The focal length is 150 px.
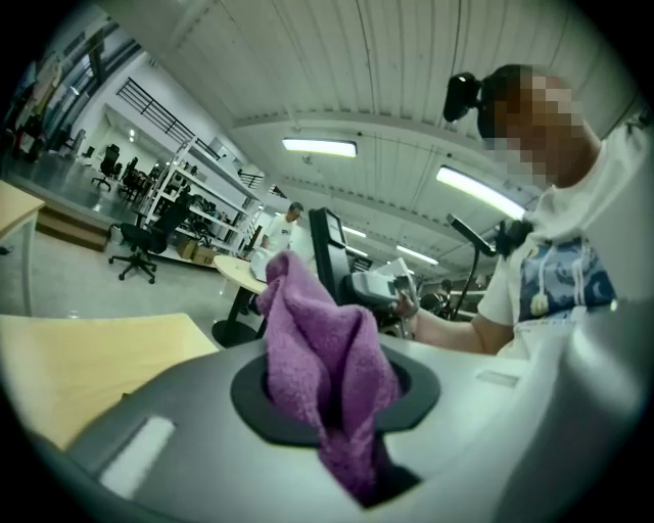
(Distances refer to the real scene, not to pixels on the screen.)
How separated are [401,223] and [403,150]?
168.8cm

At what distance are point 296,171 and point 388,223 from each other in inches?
83.54

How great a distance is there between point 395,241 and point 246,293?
3761mm

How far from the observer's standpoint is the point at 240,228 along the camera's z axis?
2637mm

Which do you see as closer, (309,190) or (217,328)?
(217,328)

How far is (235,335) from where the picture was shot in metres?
1.175

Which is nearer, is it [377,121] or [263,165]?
[377,121]

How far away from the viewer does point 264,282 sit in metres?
1.085

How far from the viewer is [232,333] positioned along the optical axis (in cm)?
117.4

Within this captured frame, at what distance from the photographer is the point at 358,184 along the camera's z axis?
91.11 inches

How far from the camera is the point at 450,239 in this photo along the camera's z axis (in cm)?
241.1

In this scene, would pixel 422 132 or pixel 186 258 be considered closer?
pixel 422 132

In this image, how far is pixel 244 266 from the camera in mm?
1239

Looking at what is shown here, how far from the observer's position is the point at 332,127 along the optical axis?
1.416m

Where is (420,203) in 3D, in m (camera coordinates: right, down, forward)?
(1.383, -0.796, 2.017)

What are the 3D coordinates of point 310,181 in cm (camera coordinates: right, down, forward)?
(-33.6, -152.1, 288.5)

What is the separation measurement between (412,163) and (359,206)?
1.585m

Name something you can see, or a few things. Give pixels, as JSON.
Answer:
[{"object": "telephone", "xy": [329, 268]}, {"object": "cloth", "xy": [327, 368]}]
